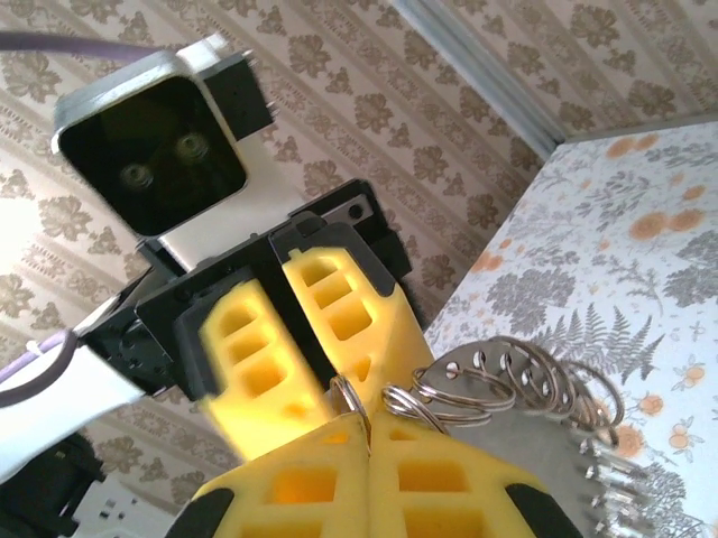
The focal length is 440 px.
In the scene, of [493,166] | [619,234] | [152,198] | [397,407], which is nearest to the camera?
[397,407]

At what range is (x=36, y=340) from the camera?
65.4 centimetres

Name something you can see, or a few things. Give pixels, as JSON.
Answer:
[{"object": "holed metal band", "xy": [527, 364]}, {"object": "ring", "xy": [350, 393]}]

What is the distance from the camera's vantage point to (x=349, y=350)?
10.9cm

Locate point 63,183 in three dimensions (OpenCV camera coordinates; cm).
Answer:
(-43.5, -12.4, 63.0)

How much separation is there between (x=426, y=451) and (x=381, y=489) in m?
0.013

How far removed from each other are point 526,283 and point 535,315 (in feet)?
0.217

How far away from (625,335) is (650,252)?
0.105m

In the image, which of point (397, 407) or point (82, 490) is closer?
point (397, 407)

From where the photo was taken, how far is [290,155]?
28.05 inches

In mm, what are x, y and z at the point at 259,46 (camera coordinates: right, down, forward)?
(-159, -344, 674)

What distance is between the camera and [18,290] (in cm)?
63.7

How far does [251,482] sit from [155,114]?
0.104m

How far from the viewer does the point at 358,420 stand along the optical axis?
0.085 meters

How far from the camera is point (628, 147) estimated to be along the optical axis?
61.7 centimetres

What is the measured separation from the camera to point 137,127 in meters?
0.123

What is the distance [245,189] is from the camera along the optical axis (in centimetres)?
15.3

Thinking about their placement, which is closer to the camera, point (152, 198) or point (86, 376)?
point (152, 198)
